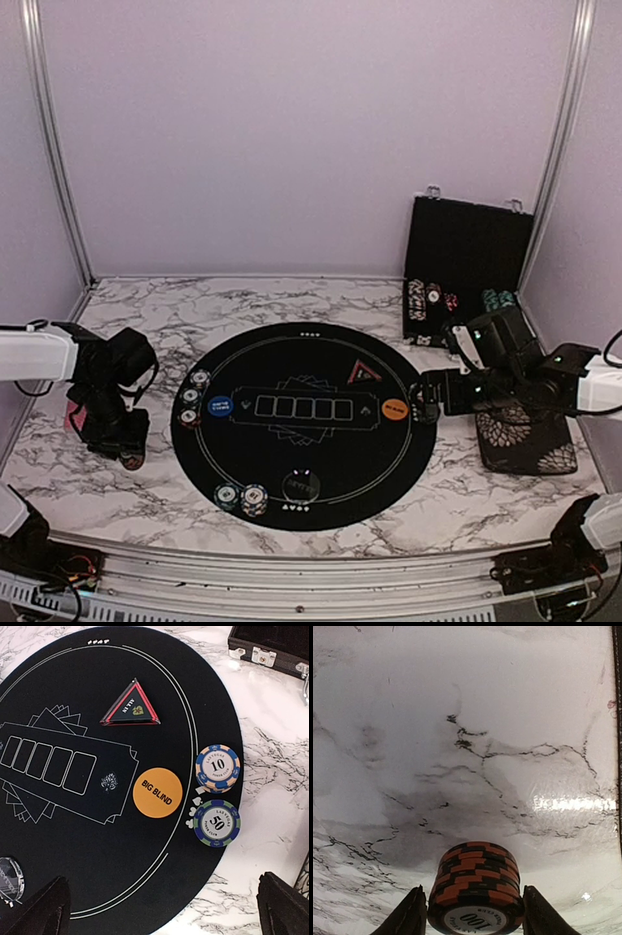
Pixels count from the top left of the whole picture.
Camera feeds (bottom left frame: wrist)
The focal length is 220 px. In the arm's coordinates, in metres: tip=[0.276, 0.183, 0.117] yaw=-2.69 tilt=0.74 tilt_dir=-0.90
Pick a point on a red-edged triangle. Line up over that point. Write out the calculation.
Red-edged triangle: pixel (130, 706)
Going straight down, the gripper lands at: (187, 864)
Error right in the picture ≈ -0.056 m
Error up in the picture ≈ 0.168 m
Picture right, in the arm's axes = (cos(yaw), sin(yaw)) = (cos(-2.69), sin(-2.69)) = (-0.900, -0.436)
Picture up, in the arm's axes = (-sin(yaw), cos(yaw)) = (0.436, -0.900)
Move = error right * picture right + error up * picture up = -0.056 * (-0.900, -0.436) + 0.168 * (0.436, -0.900) = (0.124, -0.127) m
New position = tip + move = (0.276, 0.183) + (0.124, -0.127) = (0.400, 0.056) m
Distance to move = sqrt(0.124^2 + (-0.127)^2) = 0.177 m
Lined up already (within 0.02 m)? 0.177 >= 0.02, so no
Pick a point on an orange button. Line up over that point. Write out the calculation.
Orange button: pixel (157, 791)
Going straight down, the gripper lands at: (187, 864)
Error right in the picture ≈ -0.026 m
Error up in the picture ≈ 0.069 m
Picture right, in the arm's axes = (cos(yaw), sin(yaw)) = (cos(-2.69), sin(-2.69)) = (-0.900, -0.436)
Picture up, in the arm's axes = (-sin(yaw), cos(yaw)) = (0.436, -0.900)
Move = error right * picture right + error up * picture up = -0.026 * (-0.900, -0.436) + 0.069 * (0.436, -0.900) = (0.053, -0.051) m
New position = tip + move = (0.276, 0.183) + (0.053, -0.051) = (0.329, 0.132) m
Distance to move = sqrt(0.053^2 + (-0.051)^2) = 0.074 m
Lined up already (within 0.02 m)? 0.074 >= 0.02, so no
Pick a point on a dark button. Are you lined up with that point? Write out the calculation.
Dark button: pixel (7, 876)
Going straight down, the gripper lands at: (187, 864)
Error right in the picture ≈ -0.230 m
Error up in the picture ≈ -0.037 m
Picture right, in the arm's axes = (cos(yaw), sin(yaw)) = (cos(-2.69), sin(-2.69)) = (-0.900, -0.436)
Picture up, in the arm's axes = (-sin(yaw), cos(yaw)) = (0.436, -0.900)
Move = error right * picture right + error up * picture up = -0.230 * (-0.900, -0.436) + (-0.037) * (0.436, -0.900) = (0.191, 0.134) m
New position = tip + move = (0.276, 0.183) + (0.191, 0.134) = (0.467, 0.317) m
Distance to move = sqrt(0.191^2 + 0.134^2) = 0.233 m
Lined up (within 0.02 m)? 0.233 >= 0.02, so no
